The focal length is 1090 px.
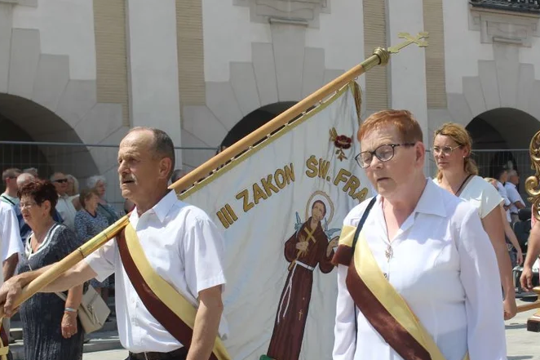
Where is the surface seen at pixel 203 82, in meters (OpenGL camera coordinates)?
(-0.98, 1.45, -16.15)

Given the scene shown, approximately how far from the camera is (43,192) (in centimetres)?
688

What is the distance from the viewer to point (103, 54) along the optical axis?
15.3 metres

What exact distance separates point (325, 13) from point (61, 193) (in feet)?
21.3

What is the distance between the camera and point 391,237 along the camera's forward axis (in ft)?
12.1

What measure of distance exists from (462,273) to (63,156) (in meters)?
12.0

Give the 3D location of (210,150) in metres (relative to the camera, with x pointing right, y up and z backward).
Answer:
(-0.87, 0.43, -15.86)

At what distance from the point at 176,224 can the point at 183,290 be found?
0.26 meters

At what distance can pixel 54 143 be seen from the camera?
14.1 meters

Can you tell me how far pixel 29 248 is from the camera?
7111 mm

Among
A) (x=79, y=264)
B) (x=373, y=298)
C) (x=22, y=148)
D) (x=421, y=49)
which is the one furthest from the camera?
(x=421, y=49)

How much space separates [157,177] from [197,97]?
38.6 feet

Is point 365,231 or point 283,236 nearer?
point 365,231

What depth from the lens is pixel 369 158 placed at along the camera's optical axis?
3.68m

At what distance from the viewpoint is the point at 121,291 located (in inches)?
173

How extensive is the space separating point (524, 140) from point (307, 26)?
19.3 feet

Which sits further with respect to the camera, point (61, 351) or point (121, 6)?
point (121, 6)

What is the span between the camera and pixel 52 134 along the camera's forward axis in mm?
15552

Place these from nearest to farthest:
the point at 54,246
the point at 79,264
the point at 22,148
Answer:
the point at 79,264
the point at 54,246
the point at 22,148

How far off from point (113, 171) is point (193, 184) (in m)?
10.3

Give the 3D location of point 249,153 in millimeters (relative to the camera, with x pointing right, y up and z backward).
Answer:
(-98, 123, -5133)

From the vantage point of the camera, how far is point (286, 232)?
5.23 m

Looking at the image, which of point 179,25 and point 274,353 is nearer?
point 274,353
